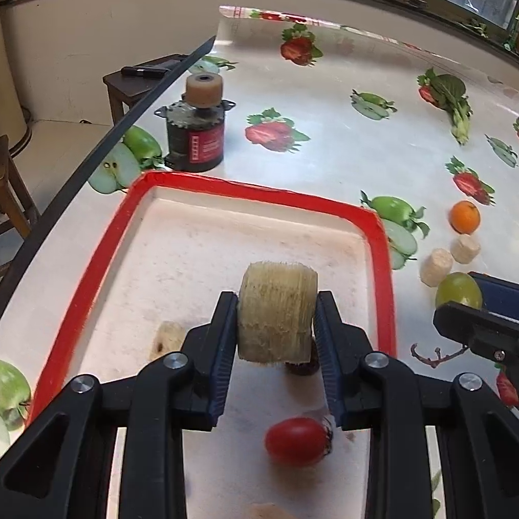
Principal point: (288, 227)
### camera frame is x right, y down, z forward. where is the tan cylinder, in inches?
(0.0, 1.3, 4.2)

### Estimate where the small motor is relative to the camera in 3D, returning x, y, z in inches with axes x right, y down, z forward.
(-2.7, -3.1, 10.5)

